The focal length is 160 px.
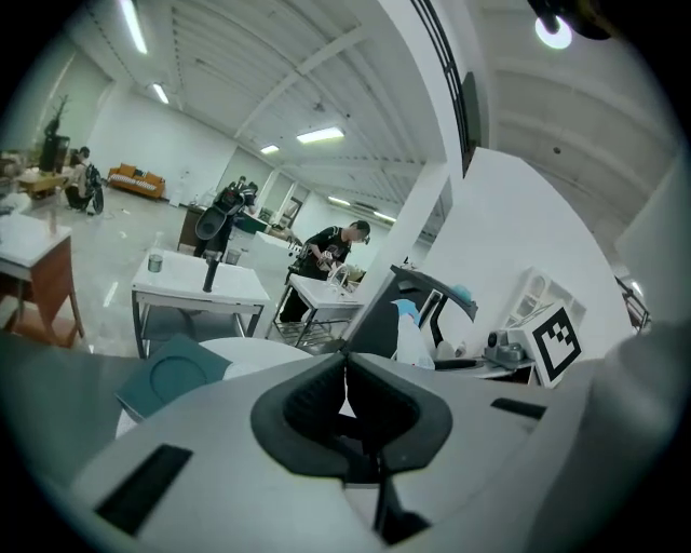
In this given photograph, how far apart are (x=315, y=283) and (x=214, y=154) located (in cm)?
574.9

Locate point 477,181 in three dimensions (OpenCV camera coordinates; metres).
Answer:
(2.204, -1.550, 2.101)

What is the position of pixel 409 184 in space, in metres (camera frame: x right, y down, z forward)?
(1.319, -1.887, 3.065)

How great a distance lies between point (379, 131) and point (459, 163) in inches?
50.17

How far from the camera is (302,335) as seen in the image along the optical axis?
54.26 inches

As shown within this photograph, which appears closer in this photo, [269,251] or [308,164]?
[269,251]

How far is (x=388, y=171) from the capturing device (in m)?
2.66

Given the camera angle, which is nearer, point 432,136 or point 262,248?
point 432,136

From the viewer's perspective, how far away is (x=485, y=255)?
194.0 centimetres

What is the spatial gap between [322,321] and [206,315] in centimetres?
97.1

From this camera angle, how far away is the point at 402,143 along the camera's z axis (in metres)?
2.02

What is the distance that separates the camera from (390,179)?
332.6 cm

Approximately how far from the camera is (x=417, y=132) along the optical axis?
1.66m

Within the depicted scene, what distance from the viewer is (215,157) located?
3650 mm

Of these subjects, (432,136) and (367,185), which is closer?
(432,136)

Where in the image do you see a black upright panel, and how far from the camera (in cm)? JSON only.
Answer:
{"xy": [374, 322], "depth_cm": 127.4}

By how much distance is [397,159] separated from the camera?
8.126 feet

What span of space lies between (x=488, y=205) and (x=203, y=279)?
11.320ft
